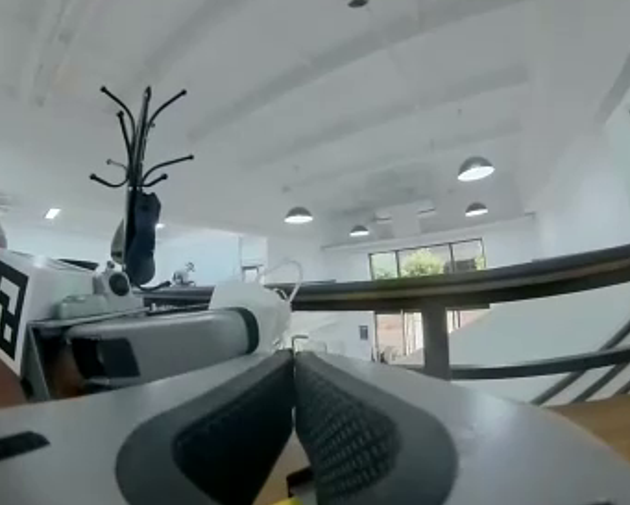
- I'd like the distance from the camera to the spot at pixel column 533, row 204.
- 22.1 feet
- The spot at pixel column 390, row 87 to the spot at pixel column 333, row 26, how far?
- 5.5 feet
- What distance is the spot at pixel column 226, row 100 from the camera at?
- 14.3 feet
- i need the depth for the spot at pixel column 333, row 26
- 10.0 feet
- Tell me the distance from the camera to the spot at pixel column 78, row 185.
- 18.5 feet
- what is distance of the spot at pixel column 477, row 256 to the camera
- 23.9 feet
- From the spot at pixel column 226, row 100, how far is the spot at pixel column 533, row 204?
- 26.9 feet
